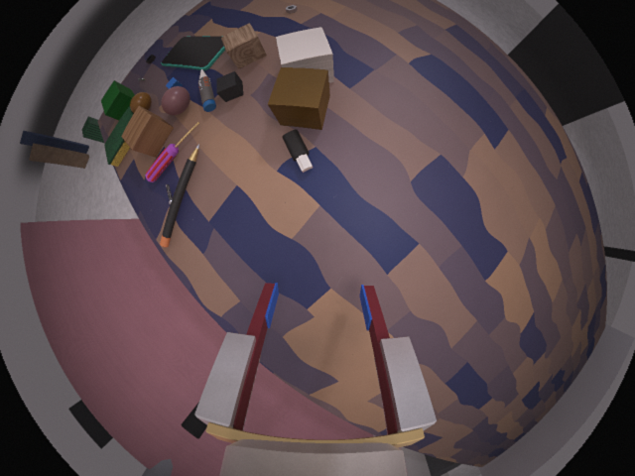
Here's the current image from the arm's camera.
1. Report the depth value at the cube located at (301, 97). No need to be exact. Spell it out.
One hundred fifty-nine millimetres
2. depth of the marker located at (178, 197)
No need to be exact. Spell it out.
Two hundred seventeen millimetres
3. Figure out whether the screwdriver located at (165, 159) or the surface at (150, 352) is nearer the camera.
The screwdriver located at (165, 159)
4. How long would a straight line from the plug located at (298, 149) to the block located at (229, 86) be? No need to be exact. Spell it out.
One hundred twenty-two millimetres
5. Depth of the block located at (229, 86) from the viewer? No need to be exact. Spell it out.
One hundred eighty-six millimetres
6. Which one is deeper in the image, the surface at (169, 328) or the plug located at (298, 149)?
The surface at (169, 328)
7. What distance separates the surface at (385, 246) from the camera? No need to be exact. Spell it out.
Two hundred nine millimetres
